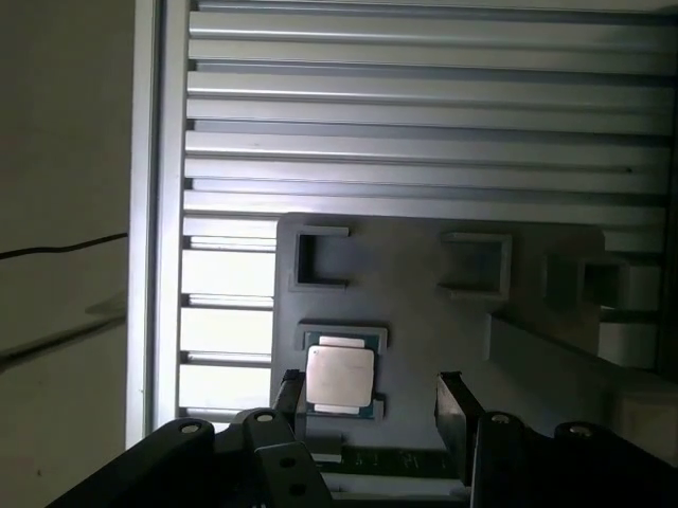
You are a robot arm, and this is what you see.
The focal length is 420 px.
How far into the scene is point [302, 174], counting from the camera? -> 28.0cm
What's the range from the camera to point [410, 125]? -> 27.8cm
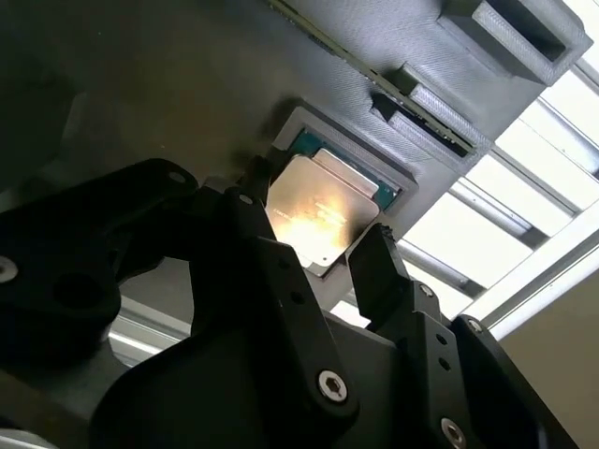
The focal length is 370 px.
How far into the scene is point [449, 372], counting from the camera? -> 8.3cm
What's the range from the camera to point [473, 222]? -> 17.4cm
